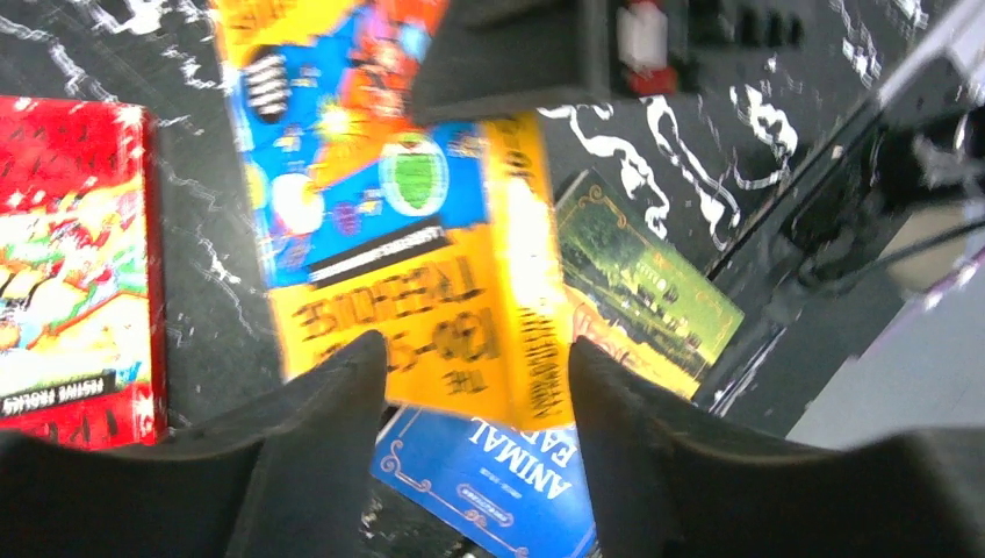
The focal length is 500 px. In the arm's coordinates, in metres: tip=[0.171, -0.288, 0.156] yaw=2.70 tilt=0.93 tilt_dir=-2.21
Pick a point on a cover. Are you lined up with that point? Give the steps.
Cover: pixel (80, 255)
Going straight down, the gripper lands at: (463, 339)
Offset right in the image ≈ -0.155 m
Offset up in the image ≈ 0.032 m
Image right, in the arm's axes = (cos(yaw), sin(yaw)) = (cos(2.70), sin(2.70)) = (-0.904, 0.427)
Image up, in the arm's axes = (-sin(yaw), cos(yaw)) = (-0.427, -0.904)
Move = offset right × image right + offset up × image up = -0.155 × (-0.904, 0.427) + 0.032 × (-0.427, -0.904) = (0.126, -0.095) m
Target = tip + move = (0.171, -0.288) + (0.126, -0.095) = (0.297, -0.383) m
Distance to move = √(0.126² + (-0.095)²) = 0.158 m
Lined up (within 0.02 m)? 0.158 ≥ 0.02, so no
